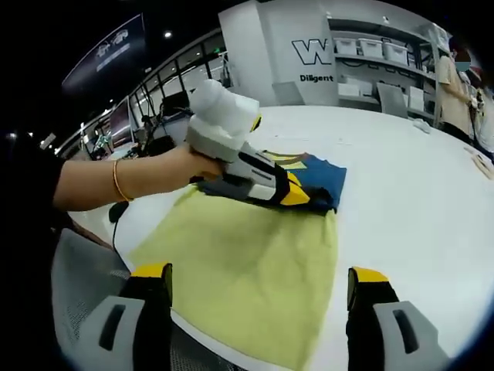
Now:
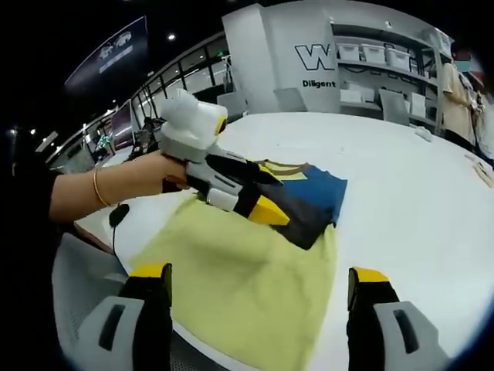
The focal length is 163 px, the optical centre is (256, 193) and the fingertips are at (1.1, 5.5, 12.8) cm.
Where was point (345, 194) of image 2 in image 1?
[344, 182]
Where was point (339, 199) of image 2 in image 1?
[338, 186]
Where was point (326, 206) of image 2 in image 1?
[326, 193]
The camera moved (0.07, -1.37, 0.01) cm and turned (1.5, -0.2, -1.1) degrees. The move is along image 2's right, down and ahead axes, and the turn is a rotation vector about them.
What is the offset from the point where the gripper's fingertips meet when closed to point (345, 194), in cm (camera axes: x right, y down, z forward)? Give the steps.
Match in image 1: (344, 182)
Lens distortion: too large to triangulate
Estimated depth ≈ 30.9 cm
Right of the camera ≈ 18.9 cm
Down from the camera ≈ 0.2 cm
Offset = (right, down, depth) − fingertips = (18.9, 0.2, 30.9) − (1.1, 5.5, 12.8) = (17.8, -5.3, 18.1) cm
If I closed now, would that point be between the fingertips? no
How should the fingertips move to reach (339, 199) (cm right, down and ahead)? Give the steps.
Match in image 1: (338, 186)
Lens distortion: small
Without the rotation = (338, 186) rotated by (-1.5, 0.2, 1.1) degrees = (339, 192)
Disparity in y = 192 − 199 = -7 px, too small to triangulate
Estimated depth ≈ 29.1 cm
Right of the camera ≈ 16.3 cm
Down from the camera ≈ 1.1 cm
Offset = (right, down, depth) − fingertips = (16.3, 1.1, 29.1) − (1.1, 5.5, 12.8) = (15.2, -4.4, 16.3) cm
If I closed now, would that point be between the fingertips? no
